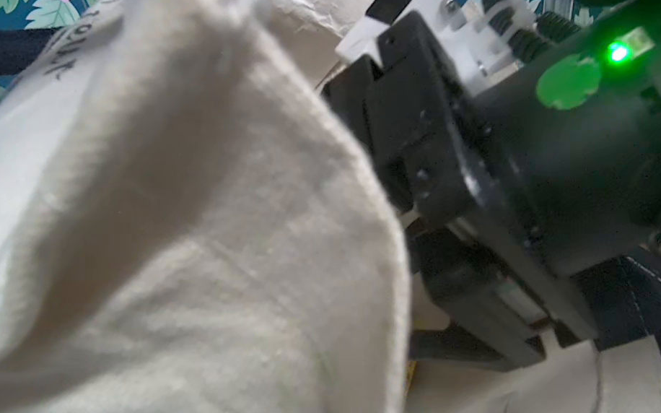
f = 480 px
I need to know which is nearer the camera, pixel x=118, y=367 or pixel x=532, y=170.
(1) pixel x=532, y=170
(2) pixel x=118, y=367
(2)
Next: pixel x=521, y=163 or pixel x=177, y=266, which is closer to the camera?
(1) pixel x=521, y=163
(2) pixel x=177, y=266
(2)
Tell me whether pixel x=317, y=141 is closer to the camera than pixel x=584, y=131.
(1) No
(2) Yes
(2)
depth of pixel x=190, y=266
(1) 10 inches
(2) 2 inches
(3) 6 inches
(4) 3 inches
(4)
What's the 3D distance pixel x=118, y=367 to pixel x=532, y=170?
(1) 8 inches
(2) 4 inches
(2)
